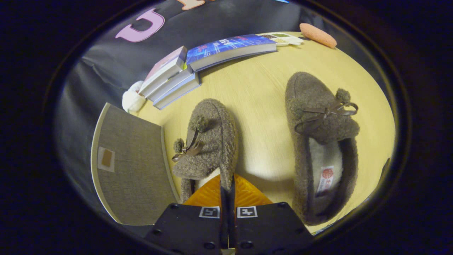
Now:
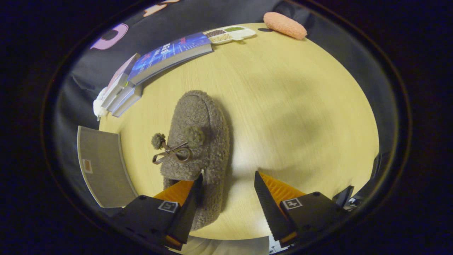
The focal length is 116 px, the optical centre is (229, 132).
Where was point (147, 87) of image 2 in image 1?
[209, 76]
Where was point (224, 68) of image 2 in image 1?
[298, 65]
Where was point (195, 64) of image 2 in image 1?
[267, 59]
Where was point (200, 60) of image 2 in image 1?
[269, 56]
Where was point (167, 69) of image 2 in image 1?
[232, 61]
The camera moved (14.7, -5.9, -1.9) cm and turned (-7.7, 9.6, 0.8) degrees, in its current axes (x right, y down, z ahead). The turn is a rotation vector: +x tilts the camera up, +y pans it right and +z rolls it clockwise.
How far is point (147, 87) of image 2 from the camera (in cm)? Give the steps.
Match in image 1: (209, 76)
Lens distortion: too large to triangulate
Depth by eye ≈ 27.4 cm
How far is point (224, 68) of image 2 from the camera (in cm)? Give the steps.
Match in image 1: (298, 65)
Lens distortion: too large to triangulate
Depth by eye ≈ 22.4 cm
